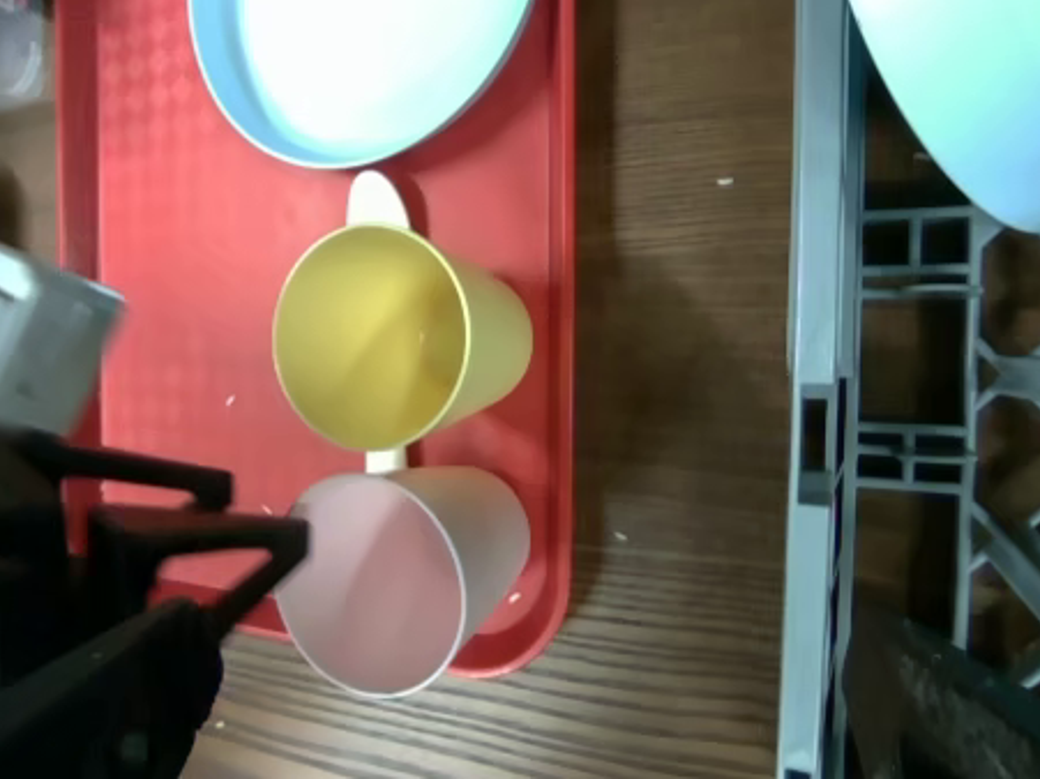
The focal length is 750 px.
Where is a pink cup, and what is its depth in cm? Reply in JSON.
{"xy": [400, 584], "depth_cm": 29.0}
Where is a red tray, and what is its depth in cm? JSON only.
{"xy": [194, 217], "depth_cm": 38.7}
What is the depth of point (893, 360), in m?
0.257
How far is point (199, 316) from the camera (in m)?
0.387
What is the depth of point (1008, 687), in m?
0.069
